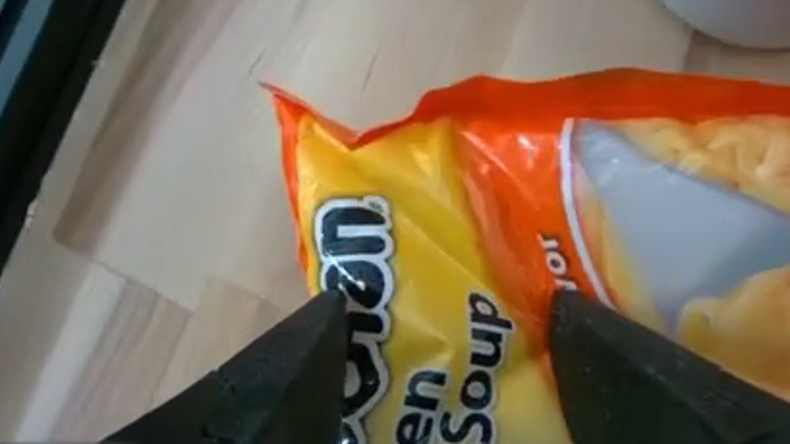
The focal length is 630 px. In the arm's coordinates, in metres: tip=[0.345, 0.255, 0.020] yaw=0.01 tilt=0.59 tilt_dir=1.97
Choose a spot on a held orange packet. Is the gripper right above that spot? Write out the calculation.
Held orange packet: pixel (642, 242)
Where the gripper would land: (451, 317)
Error right in the picture ≈ 0.032 m
Error up in the picture ≈ 0.012 m
Picture right, in the arm's axes = (cos(yaw), sin(yaw)) = (cos(0.01), sin(0.01)) = (1.000, 0.010)
Picture up, in the arm's axes = (-sin(yaw), cos(yaw)) = (-0.010, 1.000)
Move = error right × picture right + error up × picture up = 0.032 × (1.000, 0.010) + 0.012 × (-0.010, 1.000) = (0.032, 0.012) m
Goal = tip + move = (0.345, 0.255) + (0.032, 0.012) = (0.377, 0.267) m
Distance to move = √(0.032² + 0.012²) = 0.034 m
Lined up (within 0.02 m)? 0.034 ≥ 0.02, so no
